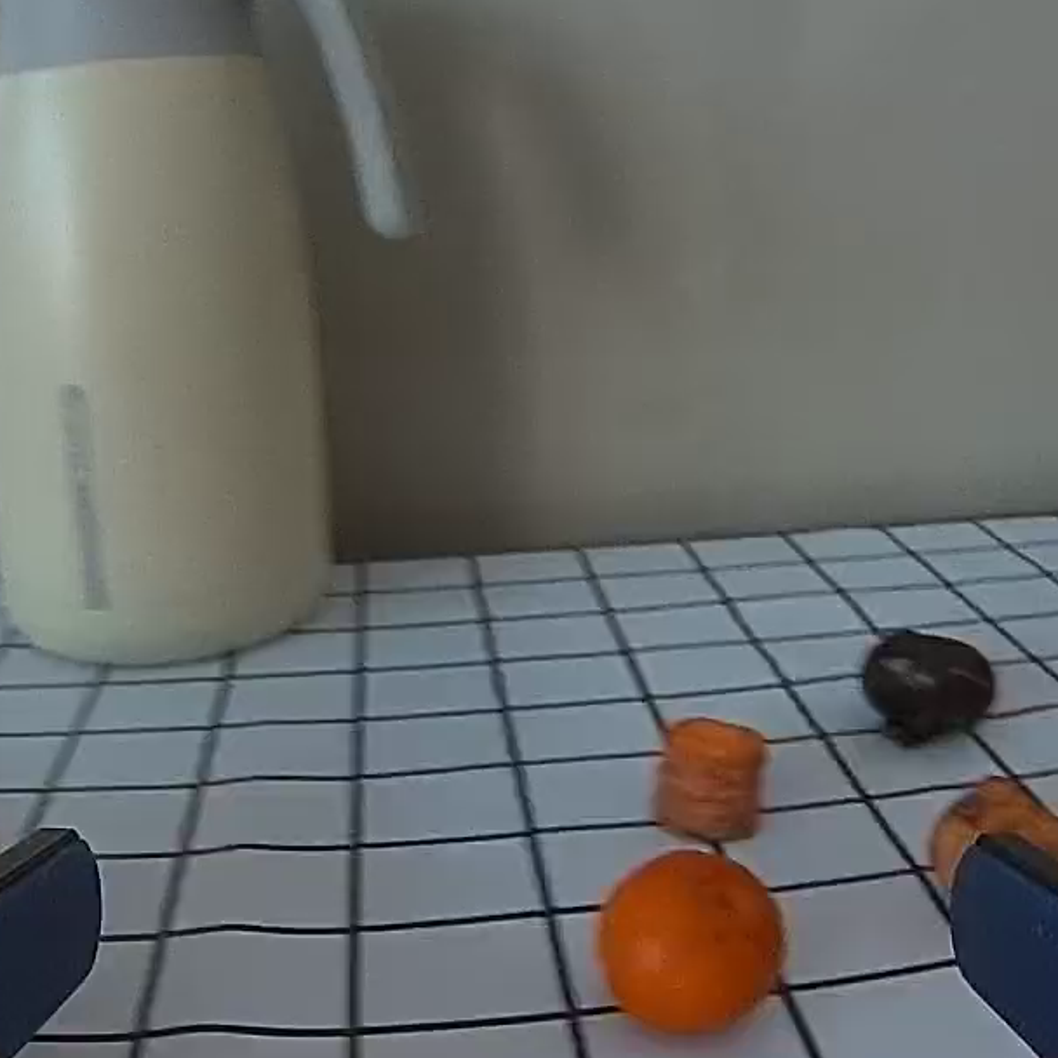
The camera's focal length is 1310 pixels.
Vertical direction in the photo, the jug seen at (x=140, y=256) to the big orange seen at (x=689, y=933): down.
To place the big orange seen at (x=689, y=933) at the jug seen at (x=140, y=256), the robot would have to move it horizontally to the left in the image.
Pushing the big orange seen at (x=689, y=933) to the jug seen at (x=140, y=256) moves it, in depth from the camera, farther
